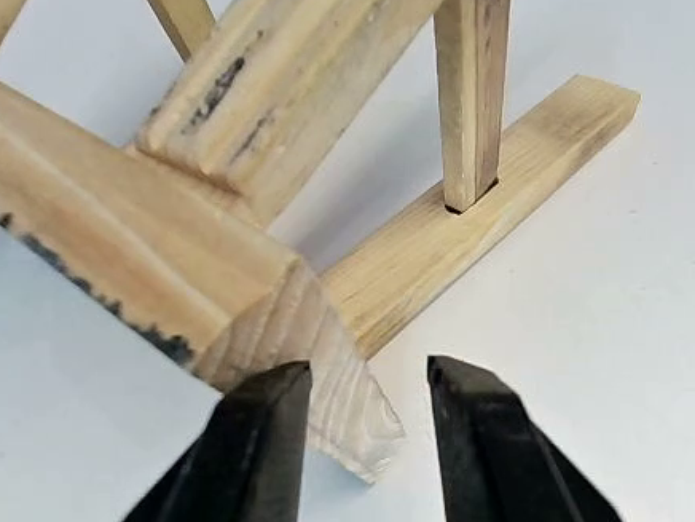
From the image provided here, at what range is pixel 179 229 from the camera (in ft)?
0.323

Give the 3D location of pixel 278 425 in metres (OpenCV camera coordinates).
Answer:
(-0.011, 0.026, 0.075)

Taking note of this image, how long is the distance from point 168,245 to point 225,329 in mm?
22

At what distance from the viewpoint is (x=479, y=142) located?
20.1 cm

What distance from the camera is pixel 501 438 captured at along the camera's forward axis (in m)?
0.064

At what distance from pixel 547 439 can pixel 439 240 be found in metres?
0.159

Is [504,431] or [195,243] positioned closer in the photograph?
[504,431]

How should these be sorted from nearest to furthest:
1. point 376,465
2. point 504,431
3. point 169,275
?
point 504,431 → point 169,275 → point 376,465

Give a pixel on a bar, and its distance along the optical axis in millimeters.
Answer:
[550, 136], 242 millimeters

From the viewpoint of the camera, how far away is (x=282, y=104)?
10.6cm

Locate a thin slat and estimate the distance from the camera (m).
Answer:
(475, 74), 0.180 m

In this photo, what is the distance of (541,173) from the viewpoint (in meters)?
0.229

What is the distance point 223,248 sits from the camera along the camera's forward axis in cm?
9.5

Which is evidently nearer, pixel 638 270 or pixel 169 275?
pixel 169 275

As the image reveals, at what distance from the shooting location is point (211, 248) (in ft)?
0.313

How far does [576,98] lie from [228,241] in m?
0.226

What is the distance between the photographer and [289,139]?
107 millimetres

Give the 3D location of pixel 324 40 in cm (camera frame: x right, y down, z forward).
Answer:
(-0.4, -4.5, 10.7)

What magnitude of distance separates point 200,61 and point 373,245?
4.91 inches
